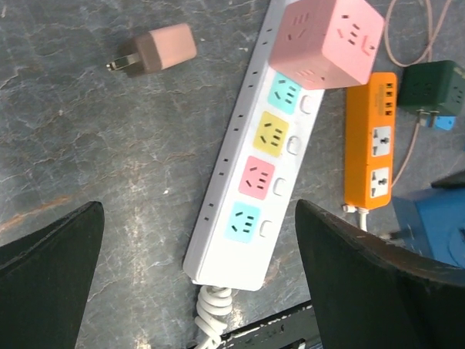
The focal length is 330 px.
The width across the orange power strip works out to six centimetres.
A ruler laid along the orange power strip would read about fifteen centimetres.
Seen from the camera, the orange power strip lies at a depth of thirty-seven centimetres.
